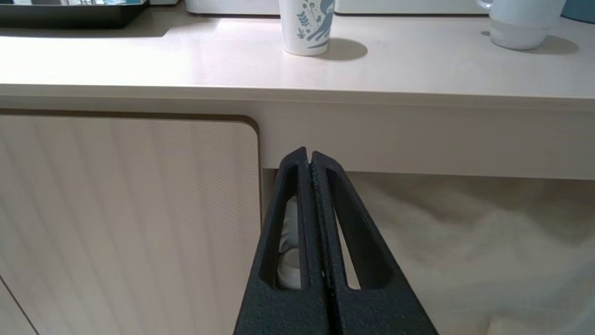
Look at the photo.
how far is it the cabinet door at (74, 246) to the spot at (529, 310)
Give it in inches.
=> roughly 29.3 inches
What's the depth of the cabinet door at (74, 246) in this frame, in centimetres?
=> roughly 55.5 centimetres
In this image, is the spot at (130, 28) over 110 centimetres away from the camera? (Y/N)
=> N
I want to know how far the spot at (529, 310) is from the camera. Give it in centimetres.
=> roughly 73.5 centimetres
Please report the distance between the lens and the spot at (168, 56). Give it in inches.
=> roughly 18.9 inches
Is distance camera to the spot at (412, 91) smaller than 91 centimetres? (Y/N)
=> Y
